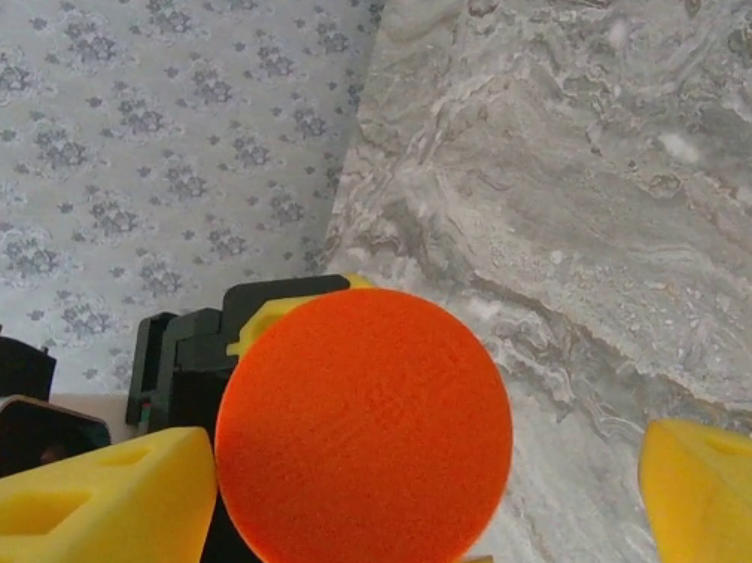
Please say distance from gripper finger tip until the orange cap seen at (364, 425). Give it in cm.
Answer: 1
